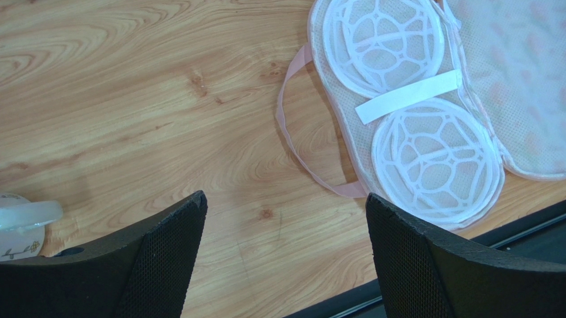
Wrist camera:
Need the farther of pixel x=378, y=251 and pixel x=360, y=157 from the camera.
Pixel x=360, y=157.
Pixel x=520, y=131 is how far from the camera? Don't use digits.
Thirty-six centimetres.
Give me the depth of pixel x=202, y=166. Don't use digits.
Thirty-three centimetres.
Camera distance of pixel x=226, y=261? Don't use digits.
Thirty-two centimetres.
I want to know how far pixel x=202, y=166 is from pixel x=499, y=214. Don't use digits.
Thirty-seven centimetres.
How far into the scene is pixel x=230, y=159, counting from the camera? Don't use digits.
Thirty-four centimetres.
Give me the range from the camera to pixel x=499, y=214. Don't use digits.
Thirty-five centimetres.
